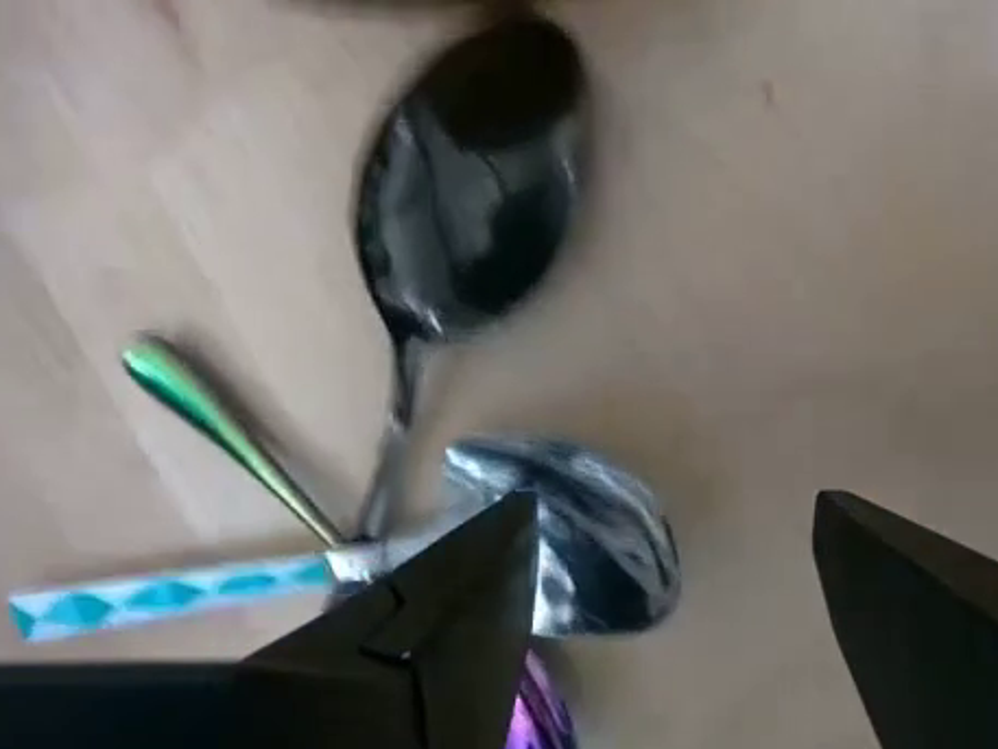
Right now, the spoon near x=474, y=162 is 62 millimeters from the gripper tips.
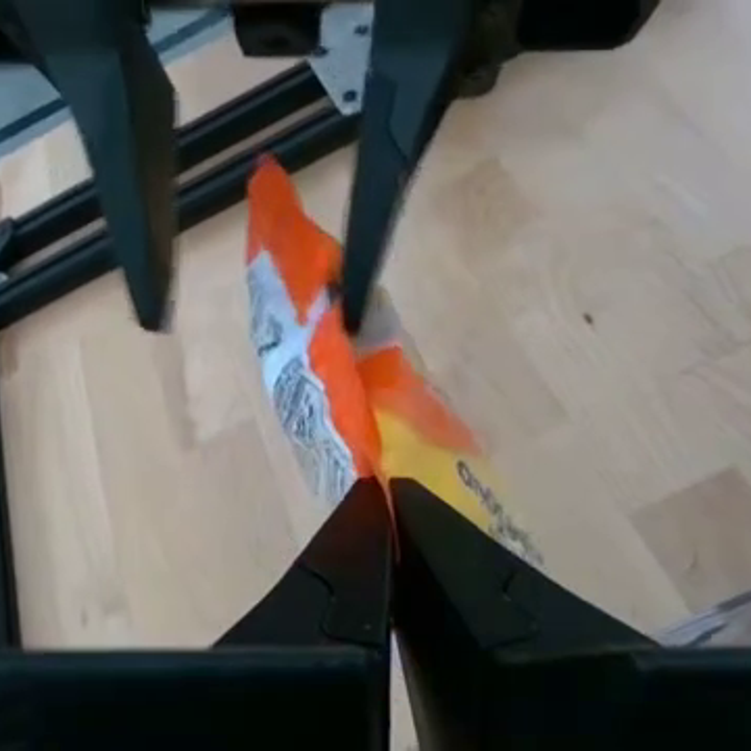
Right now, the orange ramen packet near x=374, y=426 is 19 millimeters from the gripper tips.
